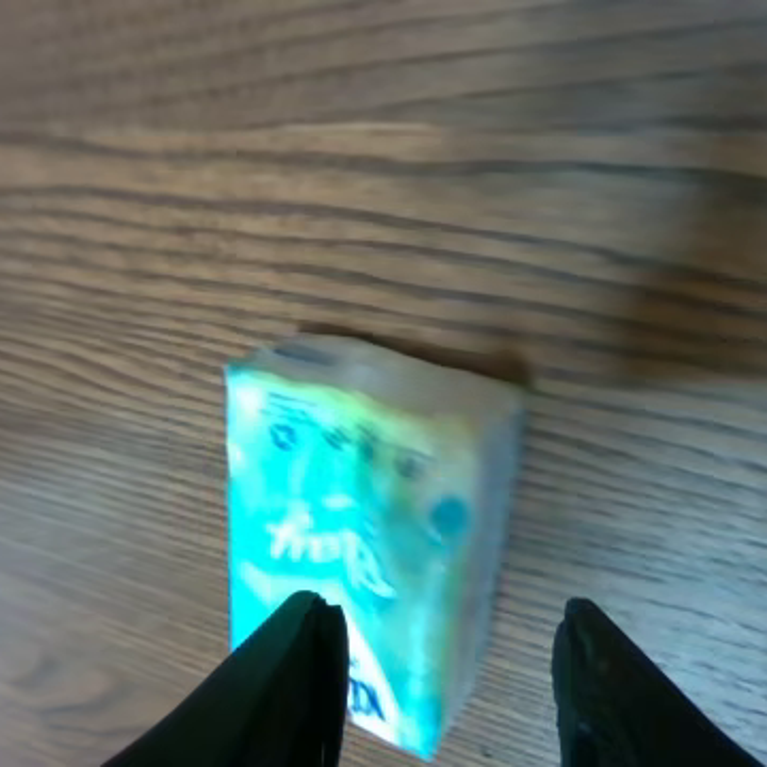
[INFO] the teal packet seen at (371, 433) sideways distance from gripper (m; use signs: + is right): -0.011
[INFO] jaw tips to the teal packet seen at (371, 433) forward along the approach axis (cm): 3.0
